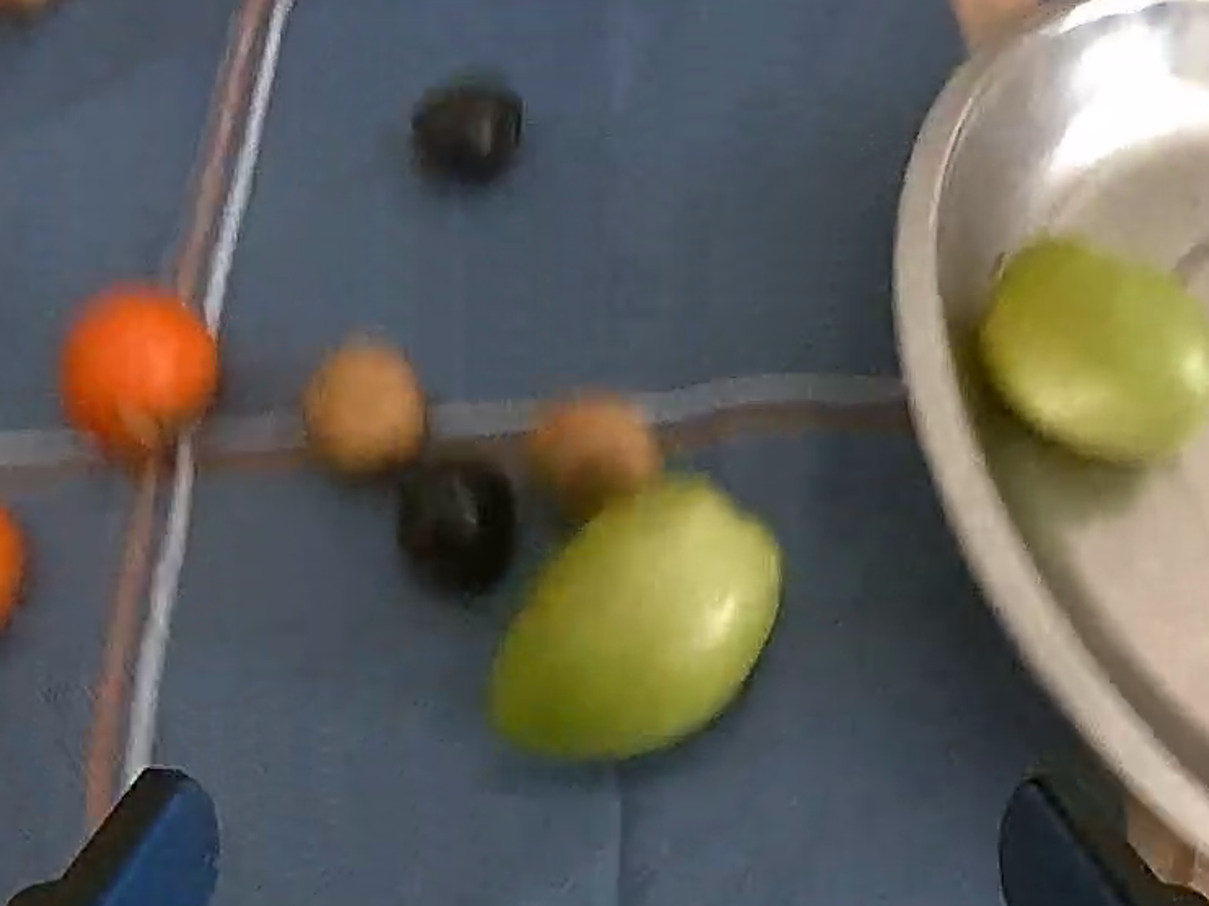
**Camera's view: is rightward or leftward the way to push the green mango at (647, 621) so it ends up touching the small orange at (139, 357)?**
Leftward

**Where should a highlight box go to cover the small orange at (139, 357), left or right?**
Left

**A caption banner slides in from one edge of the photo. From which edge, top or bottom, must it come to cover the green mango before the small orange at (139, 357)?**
Bottom

